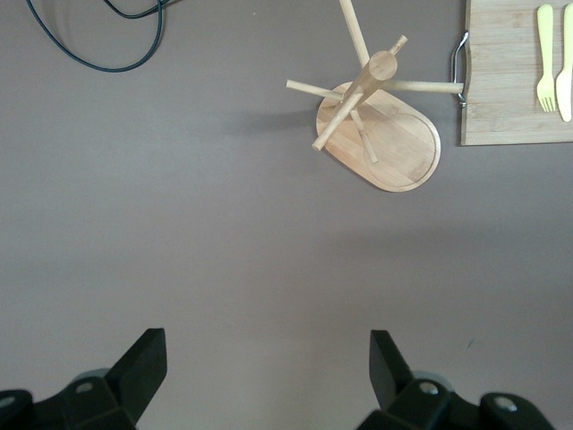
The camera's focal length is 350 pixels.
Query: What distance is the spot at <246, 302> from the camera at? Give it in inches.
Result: I'd say 25 in.
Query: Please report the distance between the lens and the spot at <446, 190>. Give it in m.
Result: 0.59 m from the camera.
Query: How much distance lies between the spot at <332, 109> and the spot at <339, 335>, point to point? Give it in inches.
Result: About 16 in, straight-line.
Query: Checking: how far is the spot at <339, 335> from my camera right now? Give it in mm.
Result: 635 mm or so.
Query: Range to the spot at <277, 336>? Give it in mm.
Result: That's 637 mm.
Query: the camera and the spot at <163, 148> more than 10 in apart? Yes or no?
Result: yes
